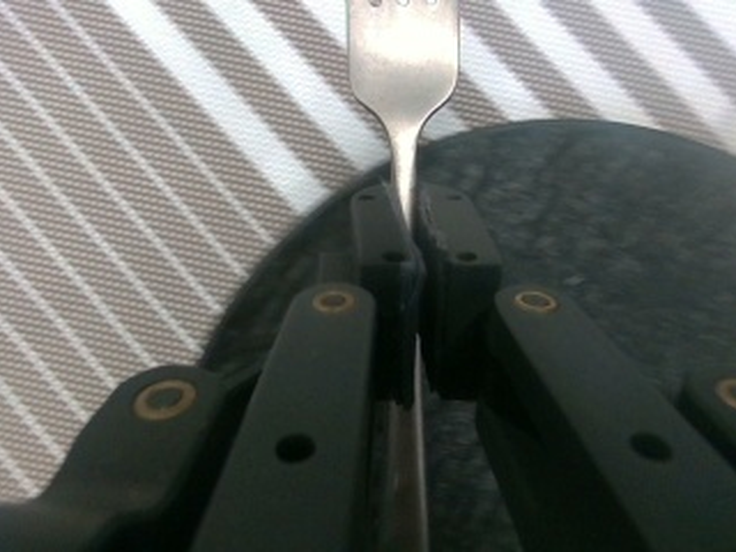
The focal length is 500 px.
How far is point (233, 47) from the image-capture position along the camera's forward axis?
0.157m

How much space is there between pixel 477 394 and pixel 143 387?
0.181 ft

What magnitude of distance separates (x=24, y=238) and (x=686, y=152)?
0.632ft

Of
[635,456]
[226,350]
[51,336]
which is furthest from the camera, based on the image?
[51,336]

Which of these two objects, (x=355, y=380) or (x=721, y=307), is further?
(x=721, y=307)

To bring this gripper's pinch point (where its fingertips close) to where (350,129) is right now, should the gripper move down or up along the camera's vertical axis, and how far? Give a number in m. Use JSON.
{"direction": "up", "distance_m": 0.041}

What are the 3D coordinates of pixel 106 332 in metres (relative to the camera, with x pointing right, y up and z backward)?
(-0.079, -0.017, -0.152)

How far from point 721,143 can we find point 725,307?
0.055 meters

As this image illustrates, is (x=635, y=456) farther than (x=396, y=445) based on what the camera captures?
No

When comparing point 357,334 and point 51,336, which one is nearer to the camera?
point 357,334

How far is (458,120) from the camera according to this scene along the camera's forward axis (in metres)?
0.156

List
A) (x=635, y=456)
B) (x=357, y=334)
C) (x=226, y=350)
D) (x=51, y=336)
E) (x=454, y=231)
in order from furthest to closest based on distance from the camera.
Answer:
(x=51, y=336) → (x=226, y=350) → (x=454, y=231) → (x=357, y=334) → (x=635, y=456)

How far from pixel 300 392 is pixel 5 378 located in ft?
0.446

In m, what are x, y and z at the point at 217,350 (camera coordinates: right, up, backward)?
(-0.039, -0.019, -0.128)

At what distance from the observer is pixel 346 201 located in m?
0.129

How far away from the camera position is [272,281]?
130 millimetres

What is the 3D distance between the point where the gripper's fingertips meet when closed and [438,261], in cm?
2.2

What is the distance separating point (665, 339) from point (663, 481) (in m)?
0.103

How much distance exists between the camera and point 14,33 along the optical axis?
6.15 inches

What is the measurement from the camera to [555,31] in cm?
15.7

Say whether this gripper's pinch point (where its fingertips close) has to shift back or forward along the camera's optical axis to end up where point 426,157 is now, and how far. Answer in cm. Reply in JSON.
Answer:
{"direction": "forward", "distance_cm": 2.1}

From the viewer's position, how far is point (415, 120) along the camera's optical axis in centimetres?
11.1

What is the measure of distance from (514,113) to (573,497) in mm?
127

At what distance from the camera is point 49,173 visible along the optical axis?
154mm

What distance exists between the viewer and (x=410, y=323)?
0.090m

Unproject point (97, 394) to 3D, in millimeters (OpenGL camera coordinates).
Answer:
(-82, -36, -151)

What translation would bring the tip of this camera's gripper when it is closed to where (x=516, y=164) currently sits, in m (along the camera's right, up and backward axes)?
(0.034, 0.025, -0.025)
